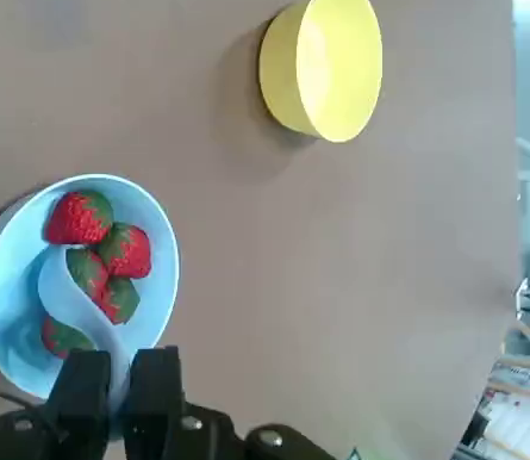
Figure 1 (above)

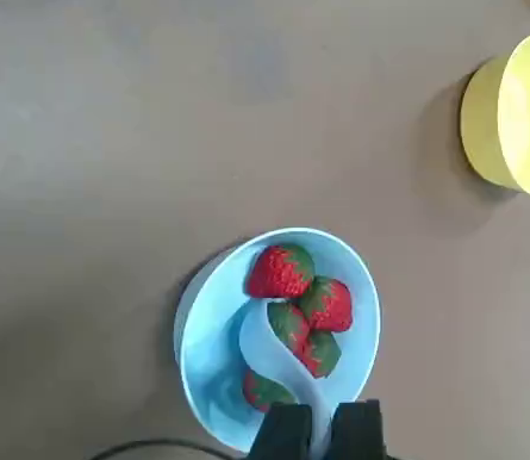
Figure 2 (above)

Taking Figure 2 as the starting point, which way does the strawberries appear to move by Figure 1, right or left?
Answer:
left
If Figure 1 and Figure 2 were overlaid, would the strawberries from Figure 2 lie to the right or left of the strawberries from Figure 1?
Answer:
right
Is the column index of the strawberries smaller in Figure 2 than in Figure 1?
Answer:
no
